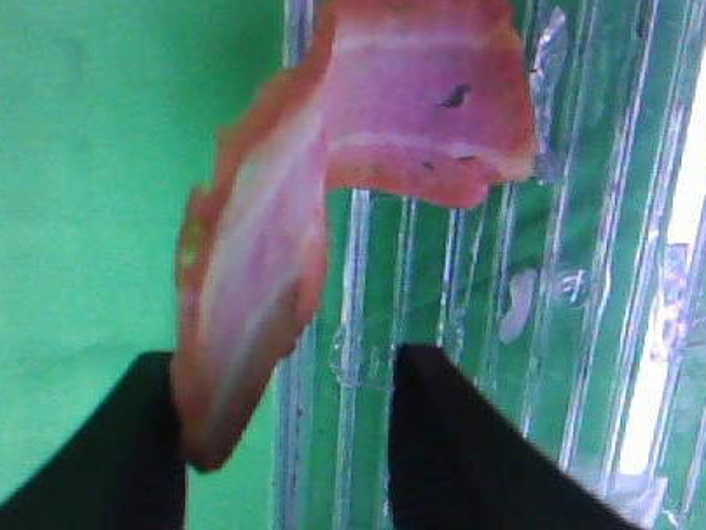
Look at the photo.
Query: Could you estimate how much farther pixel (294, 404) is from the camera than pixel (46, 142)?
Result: 1.3 inches.
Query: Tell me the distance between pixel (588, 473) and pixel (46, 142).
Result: 6.1 inches.
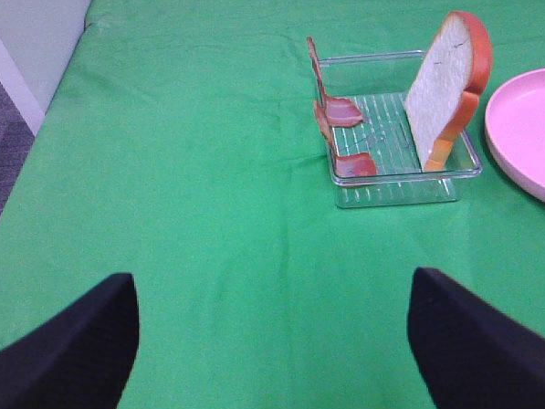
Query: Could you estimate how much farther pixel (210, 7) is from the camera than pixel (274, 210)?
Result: 9.9 inches.
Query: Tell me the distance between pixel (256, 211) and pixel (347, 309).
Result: 5.2 inches.
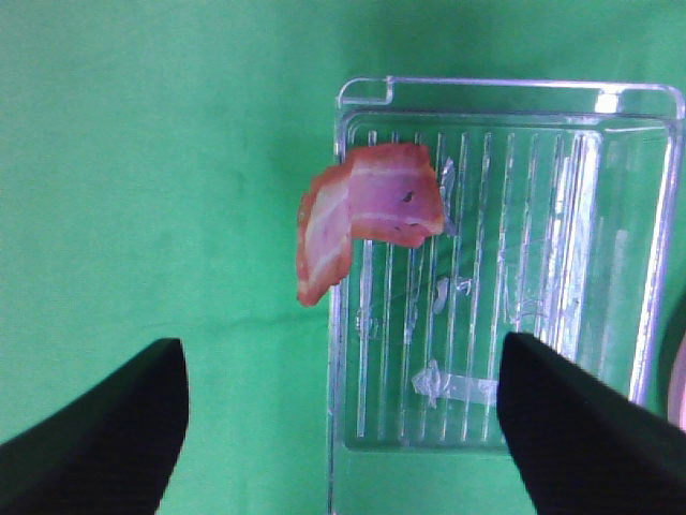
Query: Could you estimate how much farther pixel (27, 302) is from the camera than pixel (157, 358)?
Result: 6.4 inches.
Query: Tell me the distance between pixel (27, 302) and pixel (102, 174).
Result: 3.0 inches.
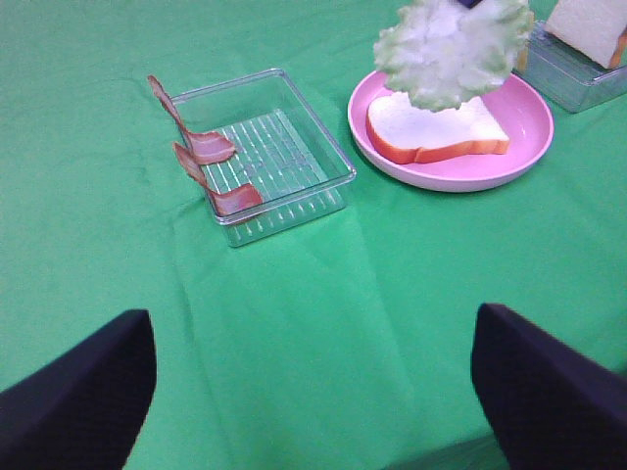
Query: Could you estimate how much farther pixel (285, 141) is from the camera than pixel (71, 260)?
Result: 3.8 inches.
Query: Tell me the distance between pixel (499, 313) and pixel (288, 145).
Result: 17.3 inches.
